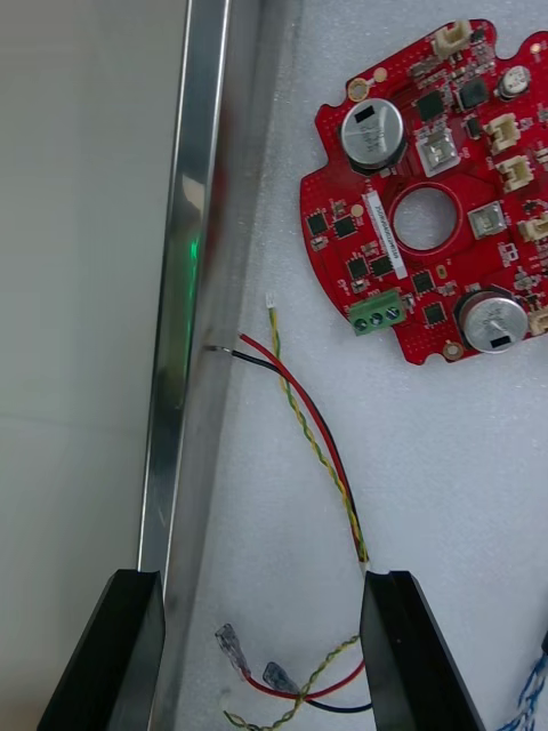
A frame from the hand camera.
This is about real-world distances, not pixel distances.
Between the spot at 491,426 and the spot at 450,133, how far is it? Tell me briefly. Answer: That's roughly 9.7cm.
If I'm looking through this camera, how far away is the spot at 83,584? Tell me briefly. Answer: The depth is 20.0cm.
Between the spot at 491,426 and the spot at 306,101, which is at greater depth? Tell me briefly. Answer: The spot at 491,426 is further away.
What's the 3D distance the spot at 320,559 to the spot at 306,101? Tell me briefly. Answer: Around 16.3cm.
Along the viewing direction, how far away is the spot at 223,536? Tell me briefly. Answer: Looks like 18.1cm.
